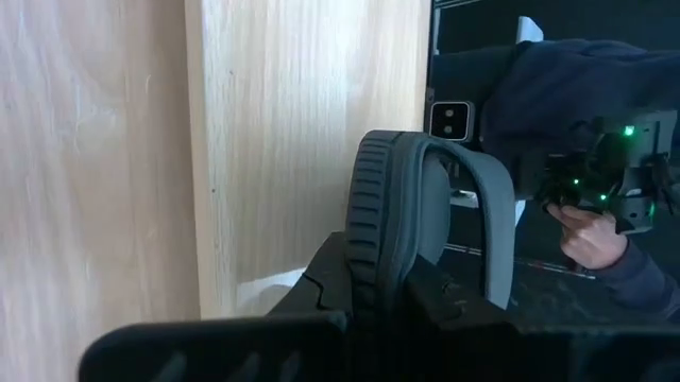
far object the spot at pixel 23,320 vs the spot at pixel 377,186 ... The spot at pixel 23,320
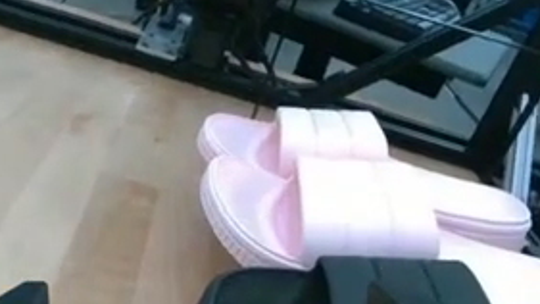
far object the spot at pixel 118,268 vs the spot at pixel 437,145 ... The spot at pixel 437,145
